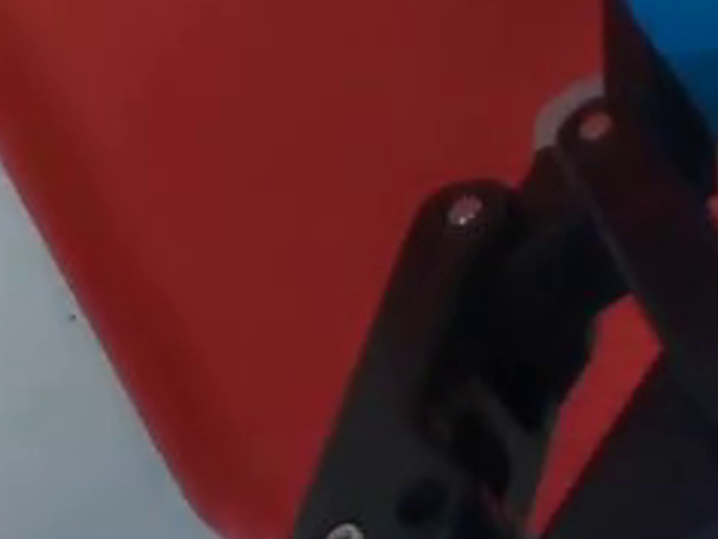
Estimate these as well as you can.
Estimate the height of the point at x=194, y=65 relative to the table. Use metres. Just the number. 0.000
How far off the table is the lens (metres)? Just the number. 0.326
